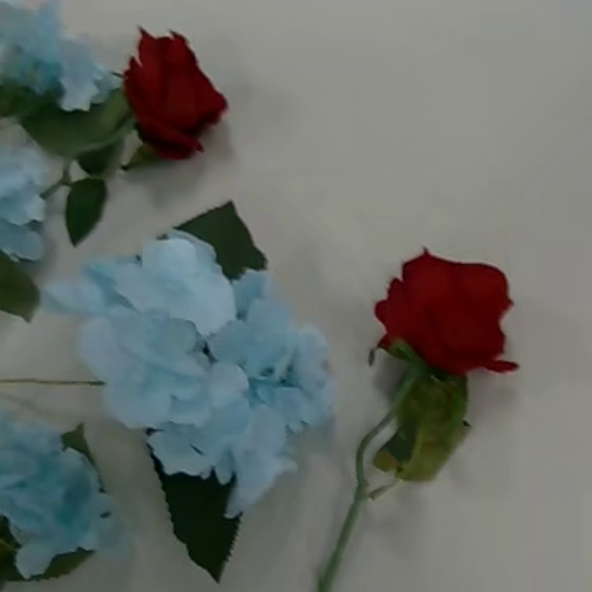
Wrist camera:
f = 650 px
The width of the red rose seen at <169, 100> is 2.3 inches.
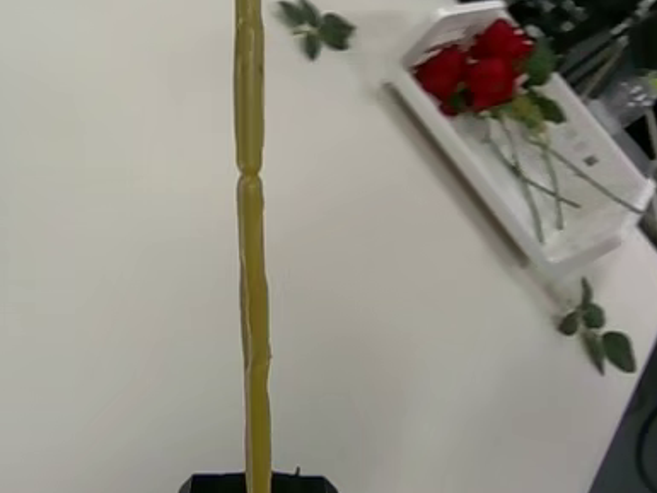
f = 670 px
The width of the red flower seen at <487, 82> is 2.6 inches.
